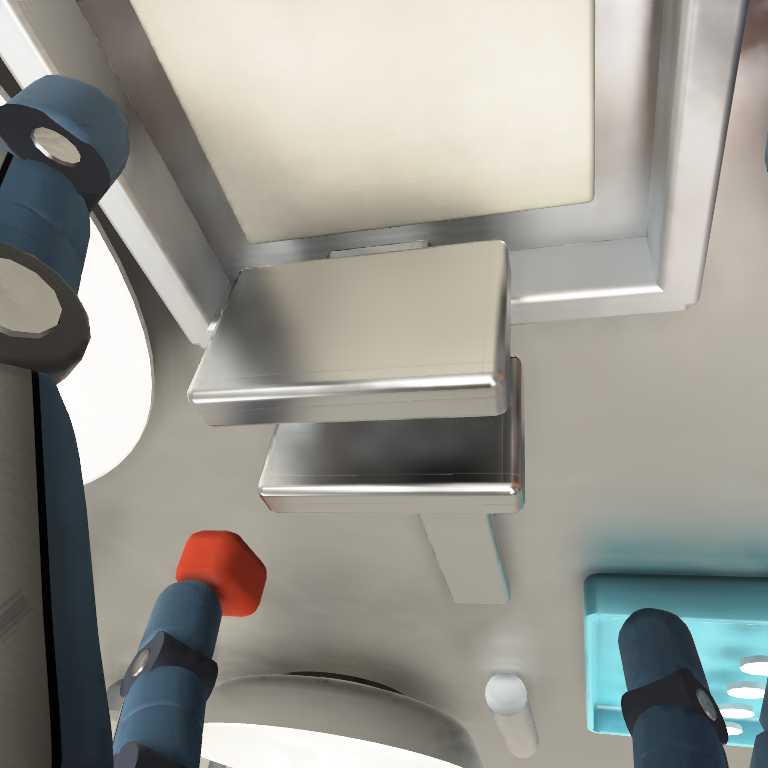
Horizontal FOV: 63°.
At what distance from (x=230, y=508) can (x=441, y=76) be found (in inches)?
8.97

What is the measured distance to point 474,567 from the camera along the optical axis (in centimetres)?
28.7

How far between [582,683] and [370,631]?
153 millimetres

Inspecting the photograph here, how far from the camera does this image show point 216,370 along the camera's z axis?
0.140 m

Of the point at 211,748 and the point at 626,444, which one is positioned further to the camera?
the point at 211,748

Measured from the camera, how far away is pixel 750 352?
18.1 cm

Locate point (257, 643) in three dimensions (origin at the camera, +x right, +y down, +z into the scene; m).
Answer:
(-0.093, 0.191, 0.465)

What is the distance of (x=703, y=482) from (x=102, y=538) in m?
0.304

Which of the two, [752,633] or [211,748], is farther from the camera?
[211,748]

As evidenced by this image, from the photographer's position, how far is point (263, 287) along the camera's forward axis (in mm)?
156

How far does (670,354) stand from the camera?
0.186 m

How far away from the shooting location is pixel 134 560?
371 millimetres

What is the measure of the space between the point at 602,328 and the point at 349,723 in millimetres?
347

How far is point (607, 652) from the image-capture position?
37.0 centimetres

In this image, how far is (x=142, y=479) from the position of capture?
291 mm

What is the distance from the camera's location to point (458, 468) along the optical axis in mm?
155

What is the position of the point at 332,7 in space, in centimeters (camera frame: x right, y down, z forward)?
(-1.0, -7.3, 12.3)

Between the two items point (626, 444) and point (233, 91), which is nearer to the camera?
point (233, 91)

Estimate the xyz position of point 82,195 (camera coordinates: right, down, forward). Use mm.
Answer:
(-41, -26, 87)

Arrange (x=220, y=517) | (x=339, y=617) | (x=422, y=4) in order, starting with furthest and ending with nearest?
1. (x=339, y=617)
2. (x=220, y=517)
3. (x=422, y=4)

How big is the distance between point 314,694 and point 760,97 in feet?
1.405

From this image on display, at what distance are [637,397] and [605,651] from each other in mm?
231

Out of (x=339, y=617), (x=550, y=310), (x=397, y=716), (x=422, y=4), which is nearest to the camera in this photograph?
(x=422, y=4)
